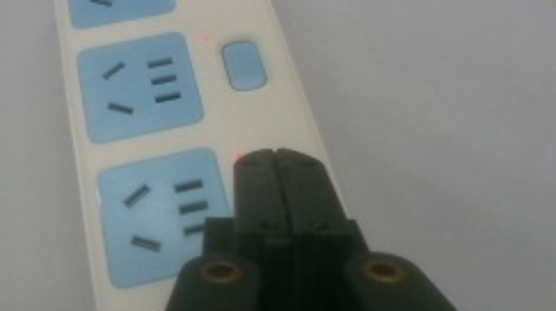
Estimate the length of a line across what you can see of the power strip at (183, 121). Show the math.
Actual span ≈ 7.0 cm
Edges: (74, 137), (307, 104)
Span in pixels = √((307 - 74)² + (137 - 104)²) = 235 px
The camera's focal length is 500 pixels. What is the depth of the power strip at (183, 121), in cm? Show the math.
Depth = focal length × actual span / span in pixels = 500 × 7.0 / 235 = 14.9 cm
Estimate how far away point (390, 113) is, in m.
0.182
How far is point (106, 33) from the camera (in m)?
0.159
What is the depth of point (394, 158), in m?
0.175
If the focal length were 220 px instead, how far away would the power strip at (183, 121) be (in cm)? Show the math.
Depth = focal length × actual span / span in pixels = 220 × 7.0 / 235 = 6.6 cm
